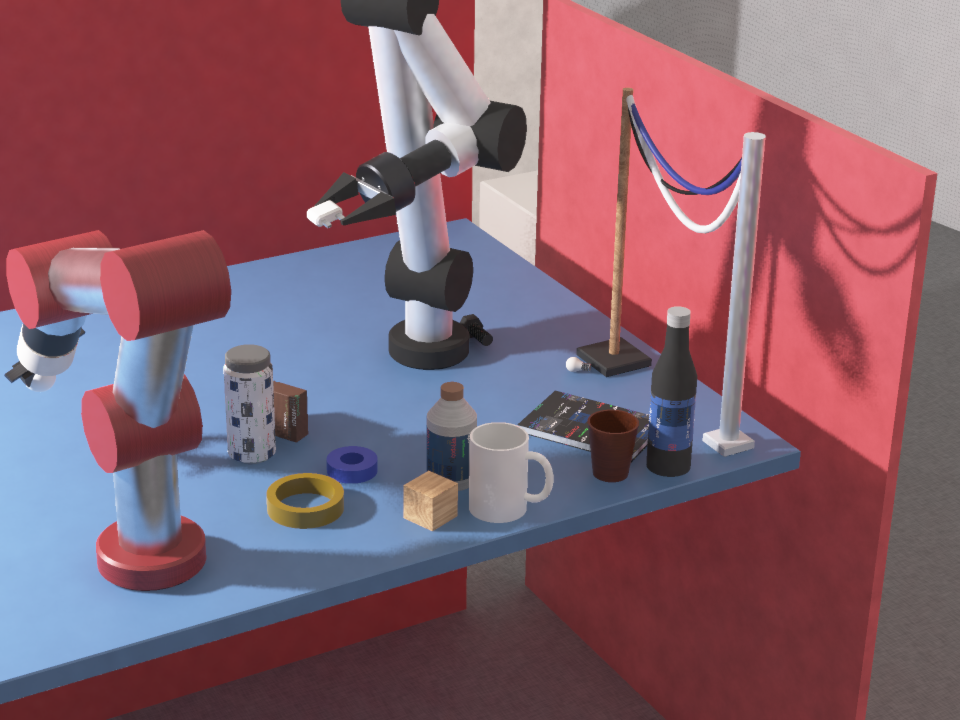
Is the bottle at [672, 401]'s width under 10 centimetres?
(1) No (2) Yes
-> 2
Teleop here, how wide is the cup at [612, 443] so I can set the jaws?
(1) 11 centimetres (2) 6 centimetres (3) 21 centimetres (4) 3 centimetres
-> 2
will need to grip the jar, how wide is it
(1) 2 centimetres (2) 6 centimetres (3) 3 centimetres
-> 2
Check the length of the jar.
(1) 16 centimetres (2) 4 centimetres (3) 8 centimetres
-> 1
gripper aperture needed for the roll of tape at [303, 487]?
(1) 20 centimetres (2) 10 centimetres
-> 2
